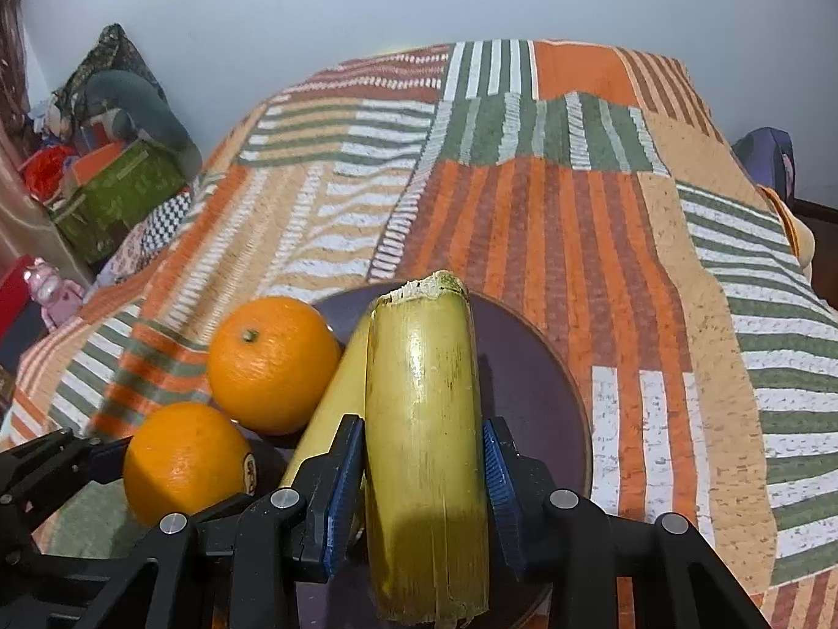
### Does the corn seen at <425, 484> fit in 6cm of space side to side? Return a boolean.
true

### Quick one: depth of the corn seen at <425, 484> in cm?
~9.8cm

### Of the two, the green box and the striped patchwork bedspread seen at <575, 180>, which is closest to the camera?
the striped patchwork bedspread

